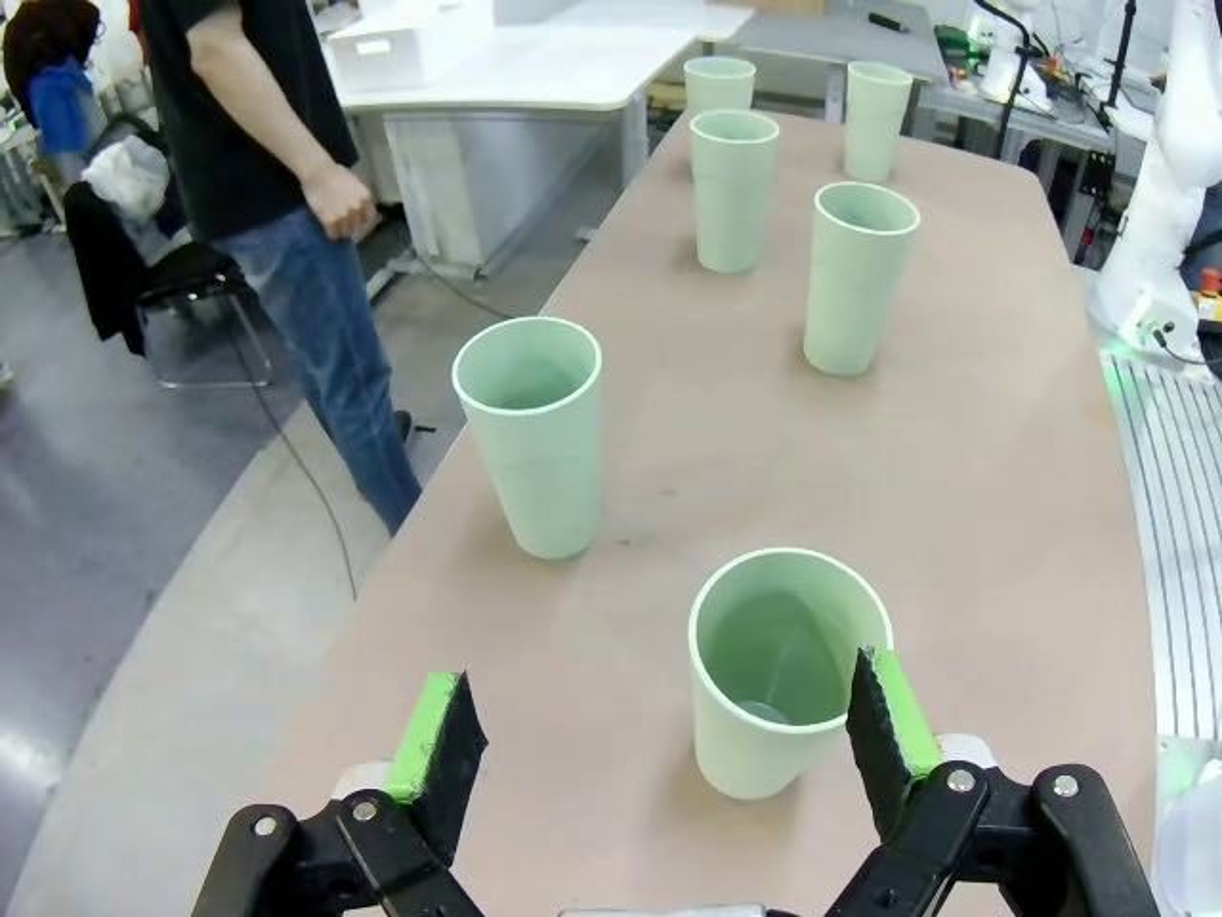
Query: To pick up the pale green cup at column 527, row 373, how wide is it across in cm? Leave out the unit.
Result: 8
